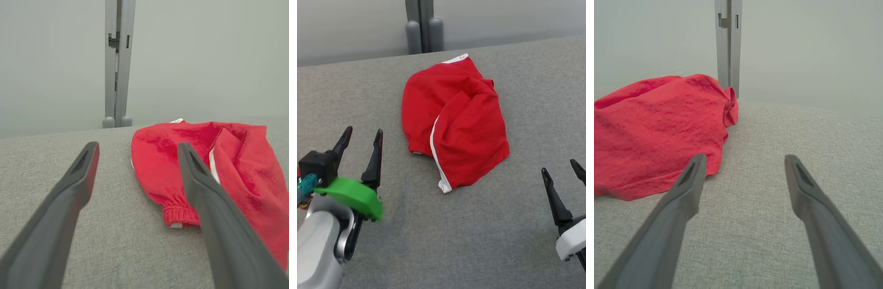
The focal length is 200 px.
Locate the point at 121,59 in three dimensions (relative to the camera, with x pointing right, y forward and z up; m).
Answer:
(-0.070, 0.578, 0.255)

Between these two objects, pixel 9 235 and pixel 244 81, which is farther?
pixel 244 81

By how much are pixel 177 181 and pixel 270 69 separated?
84.0 centimetres

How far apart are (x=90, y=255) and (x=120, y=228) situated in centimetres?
4.0

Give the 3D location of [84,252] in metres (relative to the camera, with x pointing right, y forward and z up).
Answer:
(-0.057, 0.186, -0.104)

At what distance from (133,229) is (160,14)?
1.874 feet

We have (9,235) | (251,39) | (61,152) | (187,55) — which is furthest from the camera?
(251,39)

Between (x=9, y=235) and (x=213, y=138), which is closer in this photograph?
(x=9, y=235)

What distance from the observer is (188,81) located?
70.9 centimetres

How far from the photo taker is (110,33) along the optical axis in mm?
525

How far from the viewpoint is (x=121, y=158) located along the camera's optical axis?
302 millimetres

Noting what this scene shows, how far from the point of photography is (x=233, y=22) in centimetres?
64.1

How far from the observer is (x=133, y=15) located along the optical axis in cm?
51.9

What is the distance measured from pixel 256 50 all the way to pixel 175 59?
34.0 centimetres

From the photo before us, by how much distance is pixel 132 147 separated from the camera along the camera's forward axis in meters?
0.296

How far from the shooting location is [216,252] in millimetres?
67

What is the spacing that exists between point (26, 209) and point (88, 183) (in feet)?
0.574

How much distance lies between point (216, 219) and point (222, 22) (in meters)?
0.734

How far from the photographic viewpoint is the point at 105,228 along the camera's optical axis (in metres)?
0.207

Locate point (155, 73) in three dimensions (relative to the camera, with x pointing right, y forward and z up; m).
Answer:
(0.037, 0.644, 0.235)

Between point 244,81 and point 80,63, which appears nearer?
point 80,63

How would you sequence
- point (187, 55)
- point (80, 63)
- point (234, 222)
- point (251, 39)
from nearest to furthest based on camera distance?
point (234, 222), point (80, 63), point (187, 55), point (251, 39)

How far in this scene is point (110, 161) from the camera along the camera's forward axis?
29.4 cm
